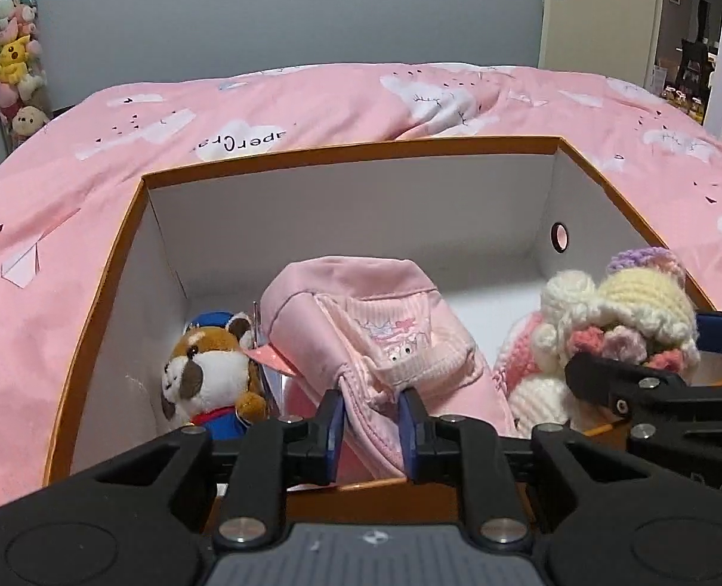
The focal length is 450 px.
Depth estimate for pixel (311, 209), please. Give it in inches.
About 12.0 inches.

Depth estimate for pixel (64, 19), please. Give it in inches.
About 54.4 inches.

Depth estimate for pixel (198, 290), please. Give it in inches.
About 13.1 inches.

Depth estimate for pixel (34, 480), please. Give it in inches.
About 7.4 inches.

Depth estimate for pixel (110, 294), please. Give it in inches.
About 8.0 inches.

Depth estimate for pixel (201, 95), please. Give it in inches.
About 35.3 inches.

Looking at this photo, what's the depth of pixel (216, 371) in inches?
About 8.7 inches.

